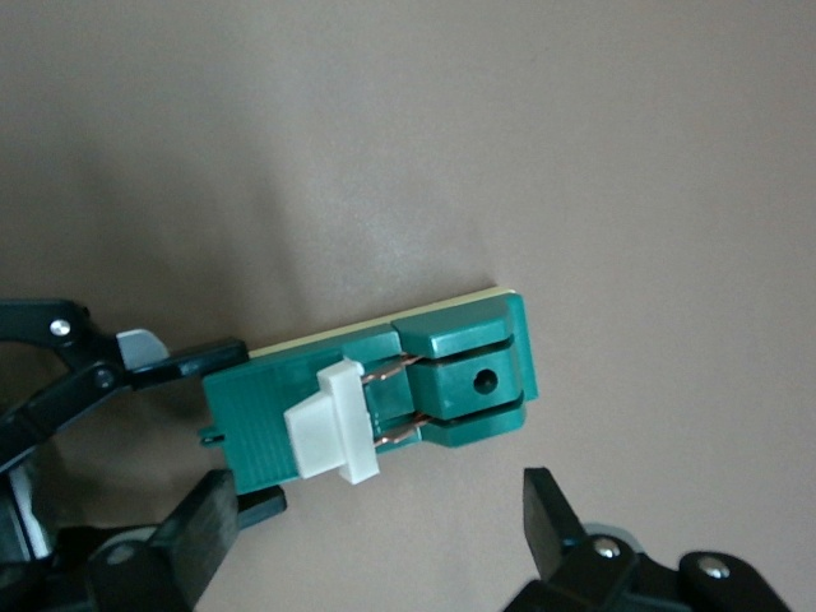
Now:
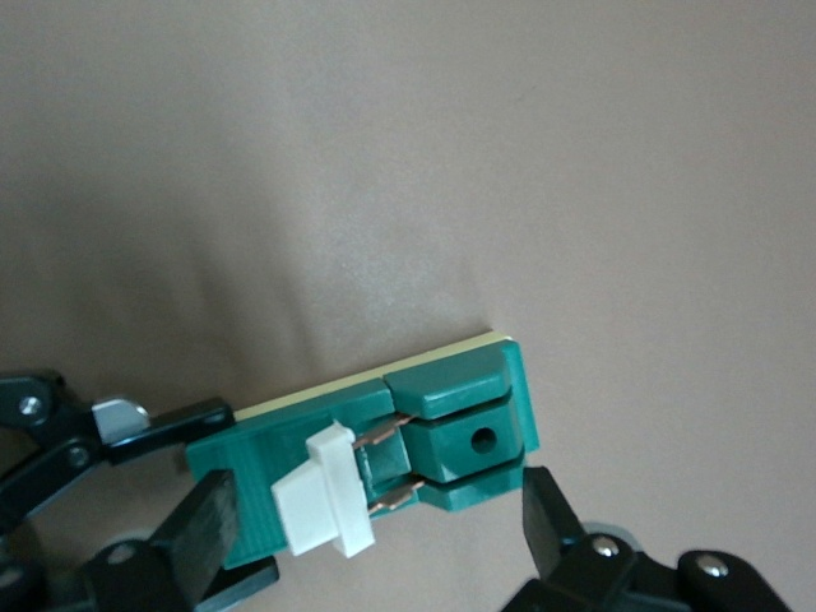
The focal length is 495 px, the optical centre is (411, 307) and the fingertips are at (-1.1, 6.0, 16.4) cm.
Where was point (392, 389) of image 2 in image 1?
[399, 332]
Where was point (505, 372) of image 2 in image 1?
[508, 320]
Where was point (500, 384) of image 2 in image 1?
[503, 329]
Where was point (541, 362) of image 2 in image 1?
[542, 319]
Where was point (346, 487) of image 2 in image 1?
[354, 418]
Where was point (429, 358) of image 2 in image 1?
[435, 308]
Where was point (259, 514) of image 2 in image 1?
[270, 444]
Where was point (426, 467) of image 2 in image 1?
[430, 406]
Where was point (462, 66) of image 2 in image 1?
[476, 25]
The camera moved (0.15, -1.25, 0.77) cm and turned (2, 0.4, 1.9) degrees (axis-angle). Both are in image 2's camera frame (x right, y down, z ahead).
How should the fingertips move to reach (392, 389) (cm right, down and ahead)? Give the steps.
In image 1: (399, 332)
Lens distortion: small
Without the rotation = (399, 332) rotated by (-2, -0.4, -1.9) degrees = (397, 350)
Parallax in y = 350 − 389 = -39 px
Pixels from centre = 350 − 307 = 43 px
Depth = (focal length × move down − pixels from centre × move ahead) / parallax = (495 × (-1.25) − 43 × 0.77) / (-39) = (-618.75 − 33.11) / (-39) = -651.86 / (-39) = 16.7 cm
Right of the camera = (x − centre x) × depth / focal length = (392 − 411) × 16.7 / 495 = -0.6 cm
Down from the camera = (y − centre y) × depth / focal length = (389 − 307) × 16.7 / 495 = 2.8 cm
Offset = (right, down, depth) − fingertips = (-0.6, 2.8, 16.7) − (-1.1, 6.0, 16.4) = (0.5, -3.2, 0.3) cm
Between the fingers? no
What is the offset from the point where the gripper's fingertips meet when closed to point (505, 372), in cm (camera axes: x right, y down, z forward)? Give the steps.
In image 1: (508, 320)
Lens distortion: small
Without the rotation = (508, 320) rotated by (-2, -0.4, -1.9) degrees = (505, 334)
Parallax in y = 334 − 372 = -38 px
Pixels from centre = 334 − 307 = 27 px
Depth = (focal length × move down − pixels from centre × move ahead) / parallax = (495 × (-1.25) − 27 × 0.77) / (-38) = (-618.75 − 20.79) / (-38) = -639.54 / (-38) = 16.8 cm
Right of the camera = (x − centre x) × depth / focal length = (505 − 411) × 16.8 / 495 = 3.2 cm
Down from the camera = (y − centre y) × depth / focal length = (372 − 307) × 16.8 / 495 = 2.2 cm
Offset = (right, down, depth) − fingertips = (3.2, 2.2, 16.8) − (-1.1, 6.0, 16.4) = (4.3, -3.8, 0.4) cm
Between the fingers? no
